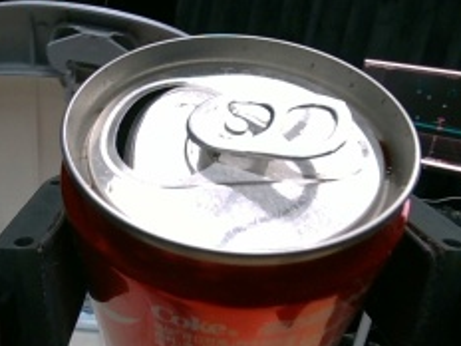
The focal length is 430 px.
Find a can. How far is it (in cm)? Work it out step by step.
Position in the image: (241, 170)
Edge pixels: (76, 230), (402, 230)
Apparent size = 402 - 76 = 326 px
Actual size ≈ 5.6 cm
Depth = focal length × actual size / apparent size = 430 × 5.6 / 326 = 7.4 cm
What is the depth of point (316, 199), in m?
0.073
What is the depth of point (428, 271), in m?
0.073
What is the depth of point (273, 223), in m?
0.069
